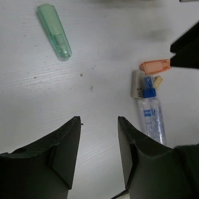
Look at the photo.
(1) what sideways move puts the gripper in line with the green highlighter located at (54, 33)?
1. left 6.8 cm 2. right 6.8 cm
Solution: 1
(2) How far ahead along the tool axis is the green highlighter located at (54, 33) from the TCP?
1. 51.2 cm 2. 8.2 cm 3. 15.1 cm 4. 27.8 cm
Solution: 3
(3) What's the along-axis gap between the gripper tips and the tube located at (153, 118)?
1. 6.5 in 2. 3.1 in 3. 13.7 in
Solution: 2
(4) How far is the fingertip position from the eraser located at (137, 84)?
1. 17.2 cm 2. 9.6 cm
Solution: 1
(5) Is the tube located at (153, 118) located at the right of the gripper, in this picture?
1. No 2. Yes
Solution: 2
